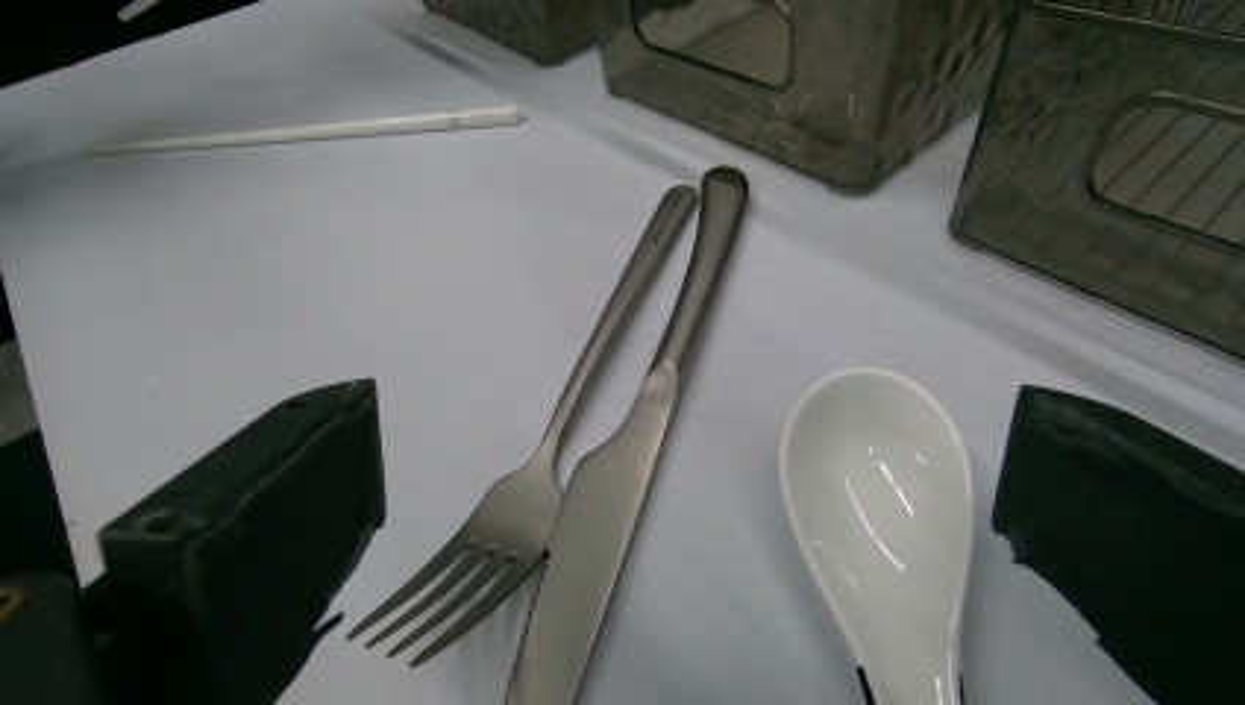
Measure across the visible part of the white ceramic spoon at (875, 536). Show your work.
Physical size ≈ 3.7 cm
Opposite edges: (797, 536), (973, 536)
Apparent size = 973 − 797 = 176 px
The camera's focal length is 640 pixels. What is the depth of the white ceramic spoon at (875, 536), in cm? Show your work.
Depth = focal length × physical size / apparent size = 640 × 3.7 / 176 = 13.5 cm
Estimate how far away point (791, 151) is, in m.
0.242
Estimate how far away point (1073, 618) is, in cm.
13.1
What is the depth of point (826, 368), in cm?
18.3
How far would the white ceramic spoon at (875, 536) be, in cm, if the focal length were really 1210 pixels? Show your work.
Depth = focal length × physical size / apparent size = 1210 × 3.7 / 176 = 25.4 cm
